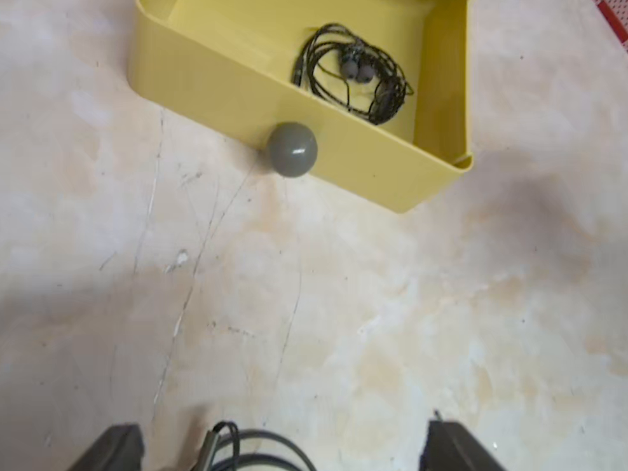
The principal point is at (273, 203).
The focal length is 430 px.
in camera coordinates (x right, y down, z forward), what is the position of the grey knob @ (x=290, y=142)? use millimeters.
(5, -30, 228)

